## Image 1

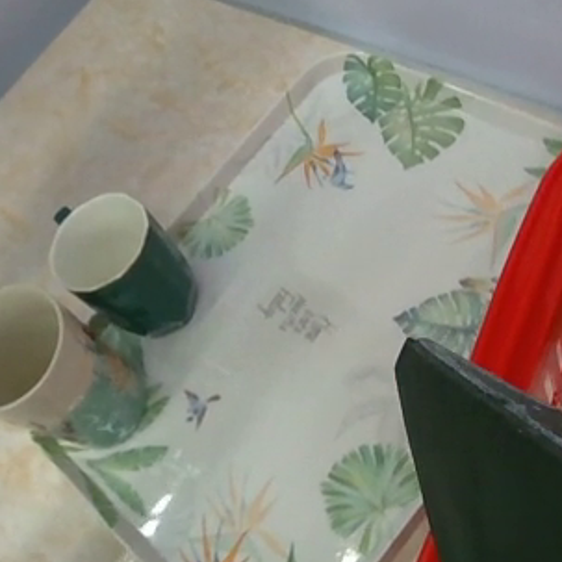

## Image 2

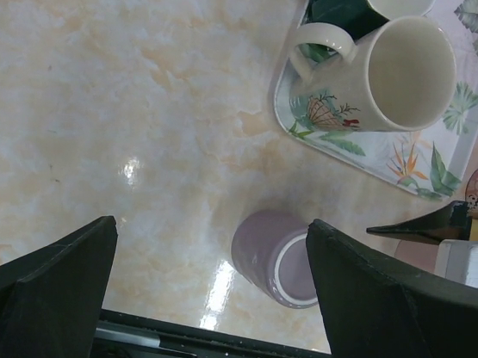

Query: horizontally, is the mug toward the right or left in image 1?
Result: left
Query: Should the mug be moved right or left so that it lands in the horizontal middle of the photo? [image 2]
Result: left
